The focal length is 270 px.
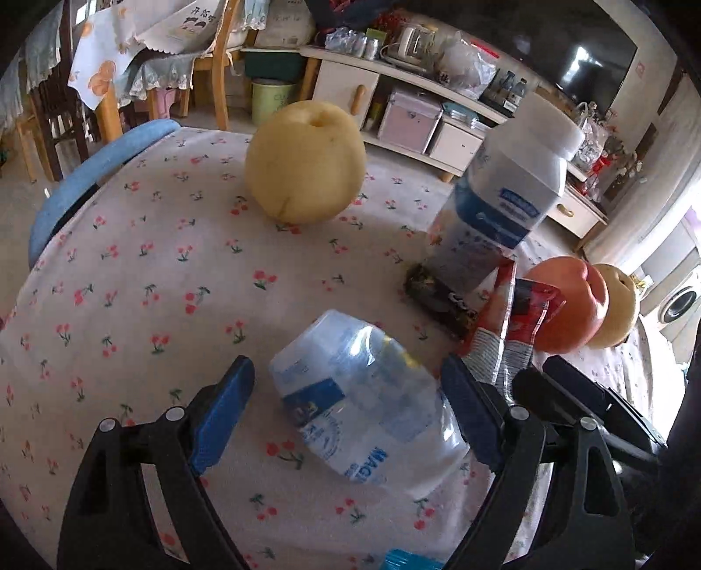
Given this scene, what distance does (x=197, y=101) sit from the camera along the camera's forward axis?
1.123 m

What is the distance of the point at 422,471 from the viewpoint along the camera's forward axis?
0.087 m

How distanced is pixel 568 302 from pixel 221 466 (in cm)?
21.3

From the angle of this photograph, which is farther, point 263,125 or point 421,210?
point 421,210

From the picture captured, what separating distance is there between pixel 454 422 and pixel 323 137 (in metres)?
0.155

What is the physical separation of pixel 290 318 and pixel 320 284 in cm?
2.8

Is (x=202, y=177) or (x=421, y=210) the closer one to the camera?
(x=202, y=177)

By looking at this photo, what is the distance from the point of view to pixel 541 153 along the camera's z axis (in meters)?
0.094

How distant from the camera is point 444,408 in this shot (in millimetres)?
102

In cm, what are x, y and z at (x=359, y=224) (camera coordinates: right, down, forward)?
(1.0, -4.5, 19.1)

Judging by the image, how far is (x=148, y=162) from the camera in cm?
18.1

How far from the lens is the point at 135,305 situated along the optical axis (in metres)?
0.117

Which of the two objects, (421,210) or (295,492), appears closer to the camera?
(295,492)

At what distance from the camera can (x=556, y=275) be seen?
14.2 centimetres

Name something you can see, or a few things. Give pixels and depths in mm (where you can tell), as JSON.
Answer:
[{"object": "yellow pear", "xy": [306, 162], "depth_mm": 132}, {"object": "cherry-print tablecloth", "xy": [131, 285], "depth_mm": 122}, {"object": "dark sachet", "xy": [439, 297], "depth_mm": 155}, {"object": "crushed clear plastic bottle", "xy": [364, 395]}, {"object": "blue-green packet", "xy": [408, 562]}]

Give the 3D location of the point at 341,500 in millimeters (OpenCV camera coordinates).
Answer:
(-2, 96, 93)

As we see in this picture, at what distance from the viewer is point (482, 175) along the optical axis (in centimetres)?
11.9

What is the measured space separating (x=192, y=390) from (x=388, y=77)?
1174mm
